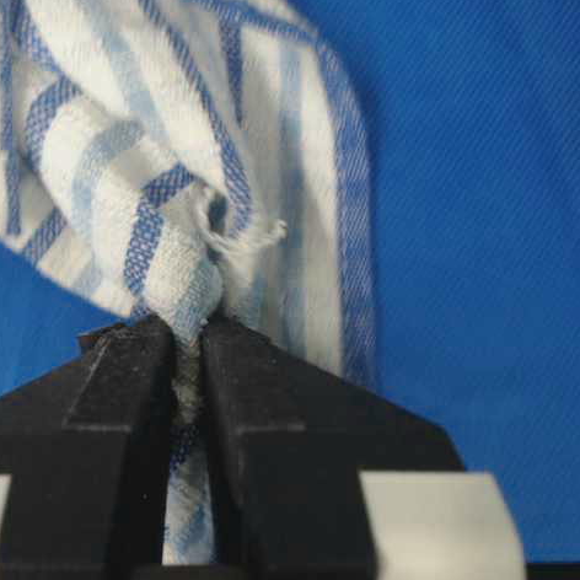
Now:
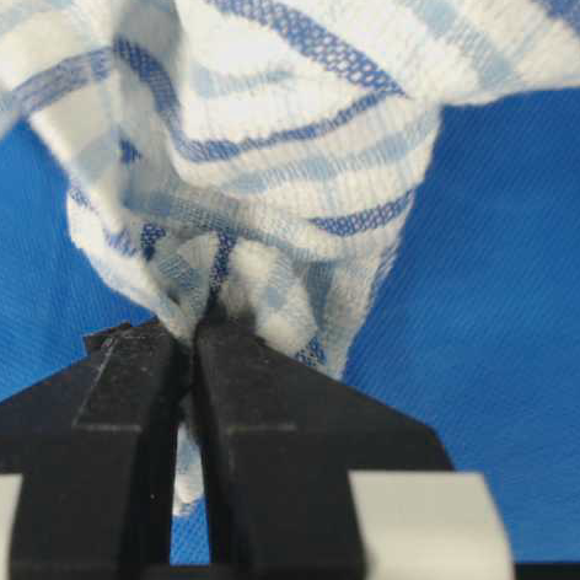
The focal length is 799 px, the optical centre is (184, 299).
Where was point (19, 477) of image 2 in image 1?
on the gripper
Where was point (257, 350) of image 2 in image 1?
on the gripper
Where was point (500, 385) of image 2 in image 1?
out of view
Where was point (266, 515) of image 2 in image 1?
on the gripper
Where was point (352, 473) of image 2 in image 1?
on the gripper
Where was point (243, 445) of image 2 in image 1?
on the gripper
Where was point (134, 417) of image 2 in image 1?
on the gripper
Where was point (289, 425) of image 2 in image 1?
on the gripper
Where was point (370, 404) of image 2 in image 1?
on the gripper
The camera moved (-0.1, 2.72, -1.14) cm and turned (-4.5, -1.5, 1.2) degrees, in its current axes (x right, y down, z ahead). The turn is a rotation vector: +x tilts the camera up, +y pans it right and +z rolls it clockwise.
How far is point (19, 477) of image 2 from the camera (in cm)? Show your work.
Match in image 1: it moves with the camera, so can't triangulate
Depth ≈ 7.9 cm
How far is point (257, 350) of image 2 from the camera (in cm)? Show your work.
Match in image 1: it moves with the camera, so can't triangulate
Depth ≈ 12.5 cm
